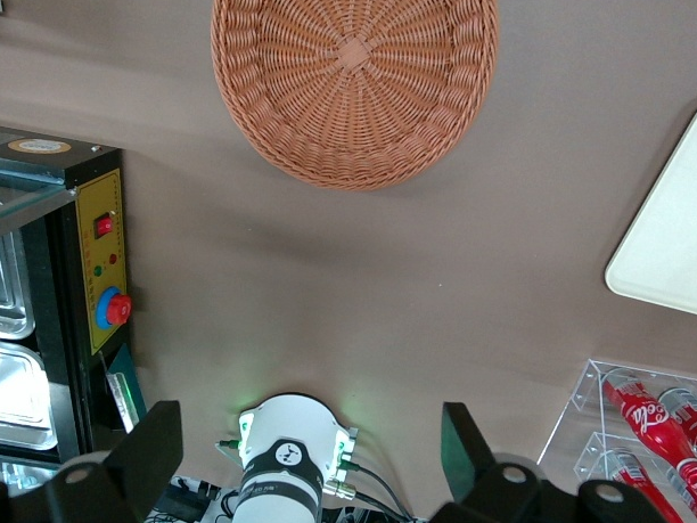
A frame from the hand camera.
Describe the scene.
A round woven basket sits at the top of a grayish-brown surface, with part of a white board at the right edge. A black machine with a yellow control panel is on the left, and red bottles lie in a clear holder at the lower right. A white robot part with cables is at the bottom, between dark gripper parts.
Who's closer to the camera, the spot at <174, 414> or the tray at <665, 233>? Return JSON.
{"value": "spot at <174, 414>"}
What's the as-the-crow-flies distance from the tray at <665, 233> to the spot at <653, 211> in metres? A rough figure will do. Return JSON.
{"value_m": 0.04}
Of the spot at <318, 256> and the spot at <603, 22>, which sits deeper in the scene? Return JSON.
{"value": "spot at <318, 256>"}
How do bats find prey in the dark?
Many bats use echolocation, making high-pitched calls and listening for the echoes.
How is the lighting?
The lighting is soft and fairly even, with gentle shadows and a few reflections on the shiny parts.
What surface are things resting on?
They are on a plain, smooth grayish-brown surface.
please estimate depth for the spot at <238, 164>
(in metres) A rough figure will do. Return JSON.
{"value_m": 0.57}
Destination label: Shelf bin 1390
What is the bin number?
Bin 1390
